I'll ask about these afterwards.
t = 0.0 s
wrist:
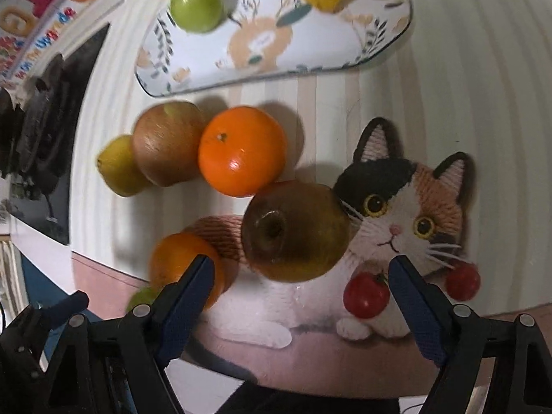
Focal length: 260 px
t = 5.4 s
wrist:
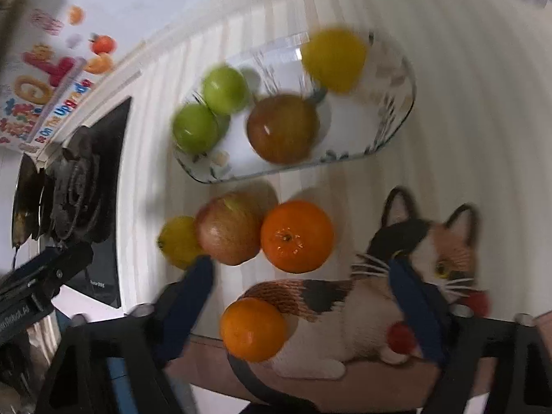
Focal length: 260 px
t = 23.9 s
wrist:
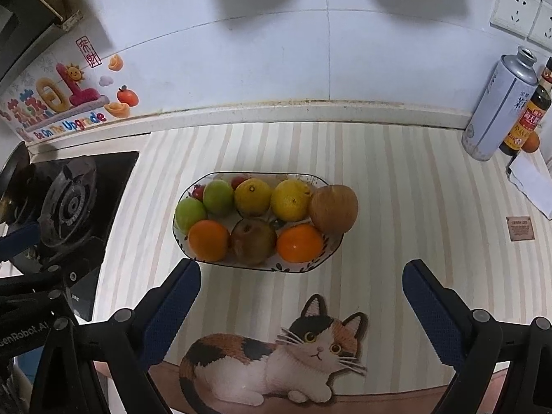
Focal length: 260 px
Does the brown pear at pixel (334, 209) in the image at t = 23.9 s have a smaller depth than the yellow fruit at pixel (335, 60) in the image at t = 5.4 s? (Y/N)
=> N
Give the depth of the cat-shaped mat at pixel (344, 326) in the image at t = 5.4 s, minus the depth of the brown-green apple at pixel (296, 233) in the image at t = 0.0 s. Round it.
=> 8 centimeters
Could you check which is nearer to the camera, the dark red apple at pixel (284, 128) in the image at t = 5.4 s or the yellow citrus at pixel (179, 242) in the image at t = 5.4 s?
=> the dark red apple
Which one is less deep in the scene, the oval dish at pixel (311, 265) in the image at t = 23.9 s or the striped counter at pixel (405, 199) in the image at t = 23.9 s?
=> the oval dish
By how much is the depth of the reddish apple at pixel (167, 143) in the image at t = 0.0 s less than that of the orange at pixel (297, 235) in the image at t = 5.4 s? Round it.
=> 4 centimeters
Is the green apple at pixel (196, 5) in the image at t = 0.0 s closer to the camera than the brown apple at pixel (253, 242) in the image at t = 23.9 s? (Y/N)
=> Y
